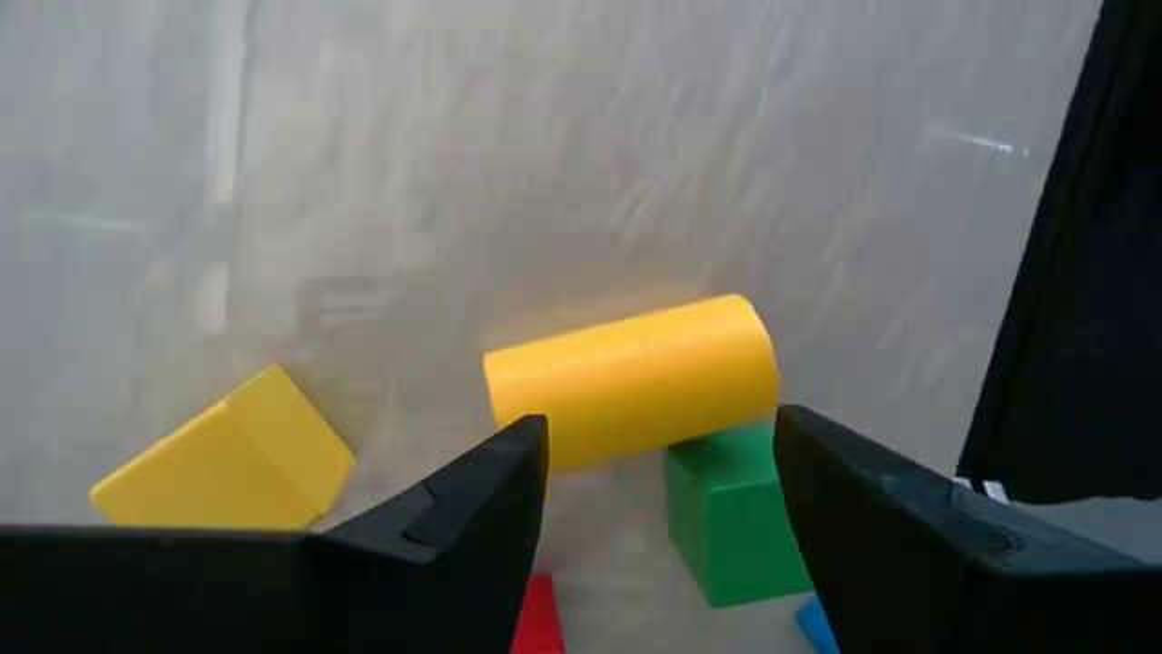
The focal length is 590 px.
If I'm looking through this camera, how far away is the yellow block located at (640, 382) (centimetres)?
approx. 12.2 cm
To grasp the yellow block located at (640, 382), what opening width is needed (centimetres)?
approx. 2.8 cm
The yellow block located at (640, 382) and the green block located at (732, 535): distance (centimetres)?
approx. 4.2 cm
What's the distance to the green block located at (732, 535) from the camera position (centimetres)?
approx. 13.1 cm
